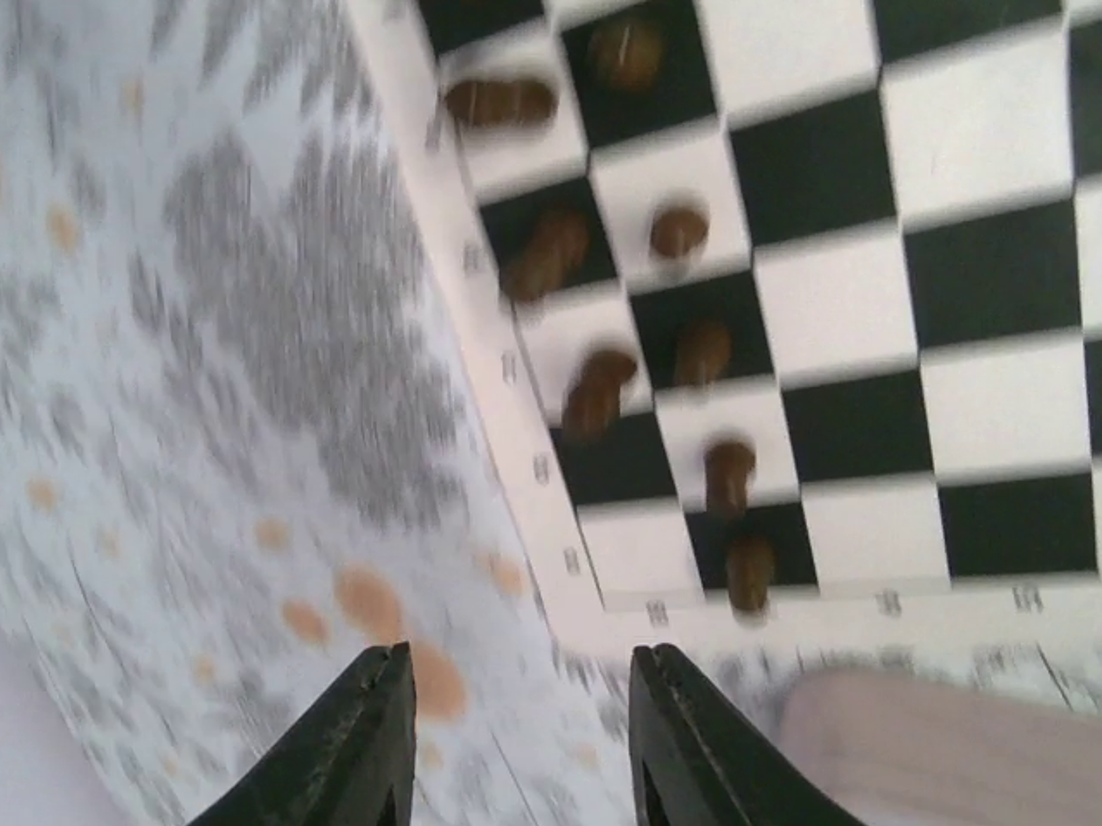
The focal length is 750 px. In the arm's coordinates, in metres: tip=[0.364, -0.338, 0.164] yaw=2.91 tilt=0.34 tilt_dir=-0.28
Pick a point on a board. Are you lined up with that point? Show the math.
Board: pixel (952, 163)
Going straight down, the gripper lands at: (684, 339)
Offset right in the picture ≈ 0.061 m
Offset up in the picture ≈ 0.050 m
Picture right, in the arm's axes = (cos(yaw), sin(yaw)) = (cos(2.91), sin(2.91)) = (-0.973, 0.230)
Picture up, in the arm's axes = (-sin(yaw), cos(yaw)) = (-0.230, -0.973)
Move = offset right * picture right + offset up * picture up = 0.061 * (-0.973, 0.230) + 0.050 * (-0.230, -0.973) = (-0.071, -0.035) m
New position = tip + move = (0.364, -0.338) + (-0.071, -0.035) = (0.293, -0.373) m
Distance to move = sqrt((-0.071)^2 + (-0.035)^2) = 0.079 m
Lined up (within 0.02 m)? 0.079 >= 0.02, so no
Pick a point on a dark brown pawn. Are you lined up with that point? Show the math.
Dark brown pawn: pixel (729, 457)
Going straight down, the gripper lands at: (684, 339)
Offset right in the picture ≈ 0.016 m
Offset up in the picture ≈ -0.034 m
Picture right, in the arm's axes = (cos(yaw), sin(yaw)) = (cos(2.91), sin(2.91)) = (-0.973, 0.230)
Picture up, in the arm's axes = (-sin(yaw), cos(yaw)) = (-0.230, -0.973)
Move = offset right * picture right + offset up * picture up = 0.016 * (-0.973, 0.230) + (-0.034) * (-0.230, -0.973) = (-0.008, 0.037) m
New position = tip + move = (0.364, -0.338) + (-0.008, 0.037) = (0.356, -0.301) m
Distance to move = sqrt((-0.008)^2 + 0.037^2) = 0.038 m
Lined up (within 0.02 m)? 0.038 >= 0.02, so no
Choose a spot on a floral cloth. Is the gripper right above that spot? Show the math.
Floral cloth: pixel (97, 263)
Going straight down, the gripper lands at: (684, 339)
Offset right in the picture ≈ -0.224 m
Offset up in the picture ≈ 0.010 m
Picture right, in the arm's axes = (cos(yaw), sin(yaw)) = (cos(2.91), sin(2.91)) = (-0.973, 0.230)
Picture up, in the arm's axes = (-sin(yaw), cos(yaw)) = (-0.230, -0.973)
Move = offset right * picture right + offset up * picture up = -0.224 * (-0.973, 0.230) + 0.010 * (-0.230, -0.973) = (0.216, -0.061) m
New position = tip + move = (0.364, -0.338) + (0.216, -0.061) = (0.580, -0.399) m
Distance to move = sqrt(0.216^2 + (-0.061)^2) = 0.224 m
Lined up (within 0.02 m)? 0.224 >= 0.02, so no
